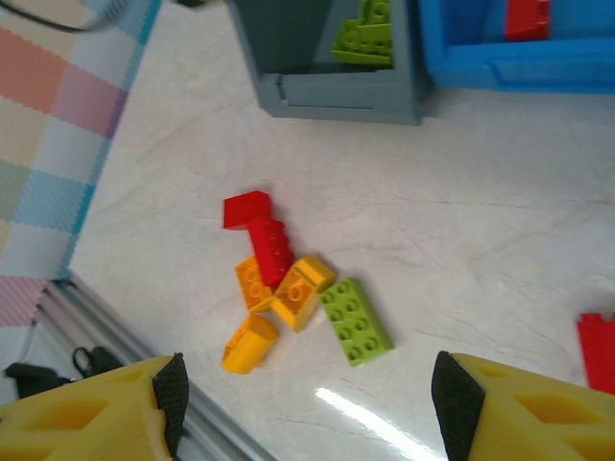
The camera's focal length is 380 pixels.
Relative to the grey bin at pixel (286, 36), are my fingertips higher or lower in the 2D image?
lower

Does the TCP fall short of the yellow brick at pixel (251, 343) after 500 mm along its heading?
no

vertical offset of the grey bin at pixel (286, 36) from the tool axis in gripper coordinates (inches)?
3.2 in up

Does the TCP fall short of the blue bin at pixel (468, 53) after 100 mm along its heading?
yes

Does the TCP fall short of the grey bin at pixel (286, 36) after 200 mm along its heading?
yes

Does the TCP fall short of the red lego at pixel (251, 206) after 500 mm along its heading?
no

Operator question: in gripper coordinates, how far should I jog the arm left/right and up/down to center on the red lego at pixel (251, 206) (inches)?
2.1 in to the left, 2.7 in down

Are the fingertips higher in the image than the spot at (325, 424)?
yes

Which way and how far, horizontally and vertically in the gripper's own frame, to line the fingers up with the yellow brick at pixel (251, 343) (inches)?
1.9 in to the left, 6.2 in down

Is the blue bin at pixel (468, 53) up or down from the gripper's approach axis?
up

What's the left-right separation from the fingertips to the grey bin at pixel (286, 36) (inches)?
0.7 in to the left

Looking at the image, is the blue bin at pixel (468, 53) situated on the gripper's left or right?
right

